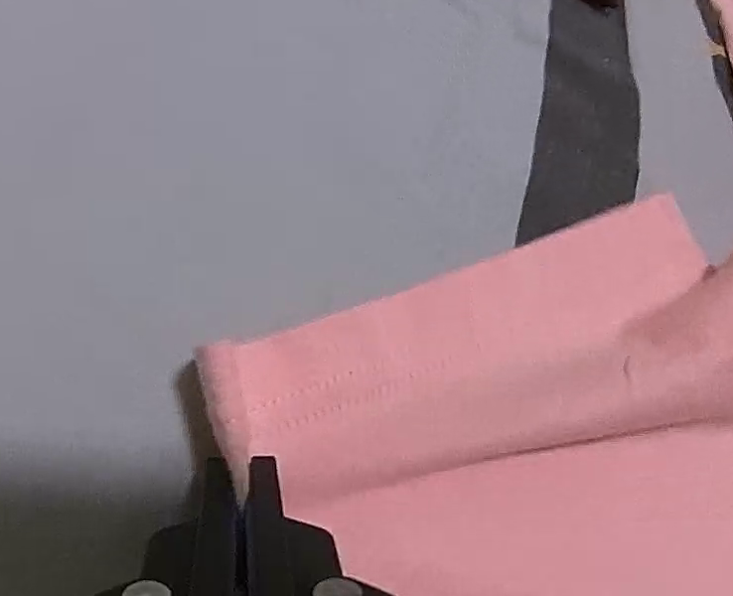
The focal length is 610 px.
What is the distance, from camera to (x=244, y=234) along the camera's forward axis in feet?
0.455

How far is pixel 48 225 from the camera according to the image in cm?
12.4

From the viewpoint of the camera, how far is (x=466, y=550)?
126 mm

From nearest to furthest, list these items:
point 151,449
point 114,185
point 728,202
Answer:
point 151,449 → point 114,185 → point 728,202

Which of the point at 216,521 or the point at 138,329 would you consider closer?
the point at 216,521

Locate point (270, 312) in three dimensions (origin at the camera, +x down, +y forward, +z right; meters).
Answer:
(0.003, 0.133, -0.021)

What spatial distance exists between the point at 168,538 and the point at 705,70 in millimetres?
297

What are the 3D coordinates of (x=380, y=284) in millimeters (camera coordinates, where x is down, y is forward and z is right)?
(-3, 144, 3)

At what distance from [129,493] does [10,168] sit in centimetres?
8.3

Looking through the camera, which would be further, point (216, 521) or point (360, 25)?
point (360, 25)

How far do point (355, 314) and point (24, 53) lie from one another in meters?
0.116

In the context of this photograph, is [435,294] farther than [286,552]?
Yes

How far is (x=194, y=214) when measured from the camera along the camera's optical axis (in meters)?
0.137

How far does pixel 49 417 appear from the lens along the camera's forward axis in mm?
109

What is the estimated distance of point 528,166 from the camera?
0.579 ft

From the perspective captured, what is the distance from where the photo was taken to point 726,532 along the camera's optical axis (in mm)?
151

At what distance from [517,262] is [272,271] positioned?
0.066 meters

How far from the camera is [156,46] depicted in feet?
0.505

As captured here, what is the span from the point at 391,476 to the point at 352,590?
0.153 ft

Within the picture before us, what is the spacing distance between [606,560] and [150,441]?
114 mm

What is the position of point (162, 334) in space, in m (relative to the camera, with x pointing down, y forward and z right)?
(0.008, 0.123, -0.043)

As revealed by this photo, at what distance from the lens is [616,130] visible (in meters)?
0.200

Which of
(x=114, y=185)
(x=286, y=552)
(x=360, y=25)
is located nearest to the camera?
(x=286, y=552)
